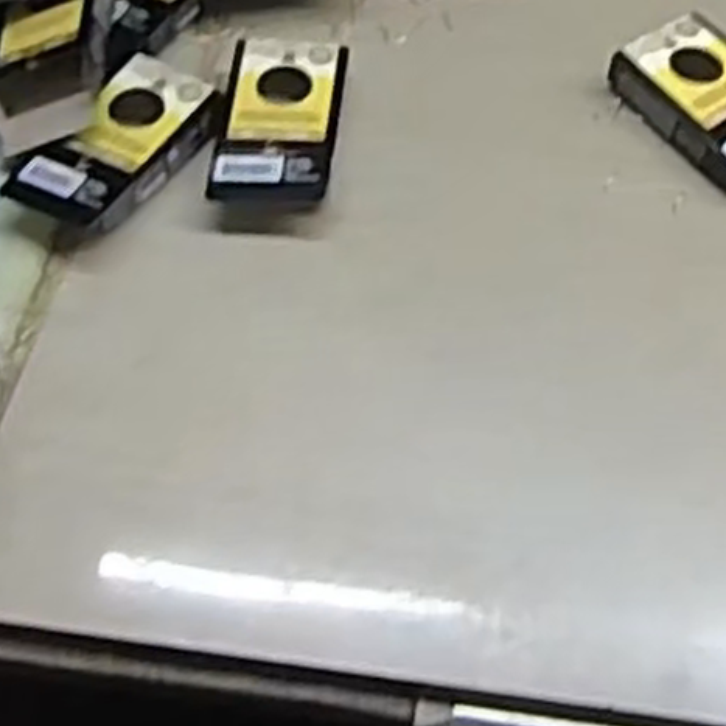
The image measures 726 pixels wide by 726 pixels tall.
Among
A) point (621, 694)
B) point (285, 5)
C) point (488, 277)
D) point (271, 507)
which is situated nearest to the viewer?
point (621, 694)

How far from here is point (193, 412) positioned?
0.517m

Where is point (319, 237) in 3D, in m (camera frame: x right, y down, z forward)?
(-0.019, -0.057, 0.561)

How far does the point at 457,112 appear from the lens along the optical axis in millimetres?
594

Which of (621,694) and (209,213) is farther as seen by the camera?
(209,213)

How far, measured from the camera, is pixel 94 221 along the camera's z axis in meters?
0.543

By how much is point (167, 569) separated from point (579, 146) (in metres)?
0.266

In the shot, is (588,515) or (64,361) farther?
(64,361)

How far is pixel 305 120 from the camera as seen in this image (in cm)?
56.7

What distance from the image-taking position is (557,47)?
61.0cm

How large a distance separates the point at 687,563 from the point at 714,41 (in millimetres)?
256

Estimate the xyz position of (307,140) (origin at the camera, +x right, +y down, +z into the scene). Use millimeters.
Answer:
(-25, -101, 561)

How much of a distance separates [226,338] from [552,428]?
5.62 inches

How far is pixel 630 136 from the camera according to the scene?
0.575m

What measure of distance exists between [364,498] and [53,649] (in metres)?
0.124

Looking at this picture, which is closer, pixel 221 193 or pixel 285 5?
pixel 221 193

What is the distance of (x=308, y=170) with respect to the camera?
21.70 inches

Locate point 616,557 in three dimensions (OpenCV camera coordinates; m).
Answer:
(0.094, 0.071, 0.470)

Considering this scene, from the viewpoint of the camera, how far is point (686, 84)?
55.8 cm

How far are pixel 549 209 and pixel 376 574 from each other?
0.189 metres

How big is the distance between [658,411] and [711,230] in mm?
96

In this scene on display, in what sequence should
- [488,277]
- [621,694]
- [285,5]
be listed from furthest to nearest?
[285,5], [488,277], [621,694]

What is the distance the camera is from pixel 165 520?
1.612 feet
